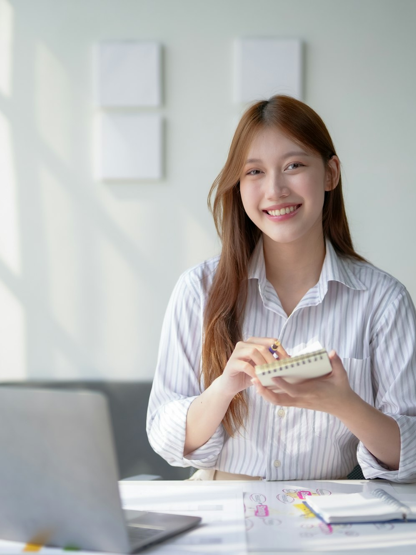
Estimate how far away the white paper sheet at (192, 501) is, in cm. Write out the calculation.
Edge pixels: (122, 504), (243, 504)
True size ≈ 18.7 cm
Apparent size = 243 − 122 = 121 px
Focal length ≈ 670 px
Depth = focal length × true size / apparent size = 670 × 18.7 / 121 = 103.5 cm
